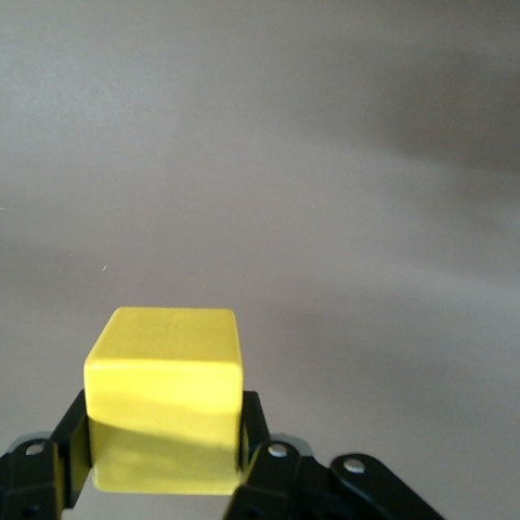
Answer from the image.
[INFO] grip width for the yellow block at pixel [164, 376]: 0.049 metres
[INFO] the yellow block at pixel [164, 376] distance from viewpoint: 0.131 metres
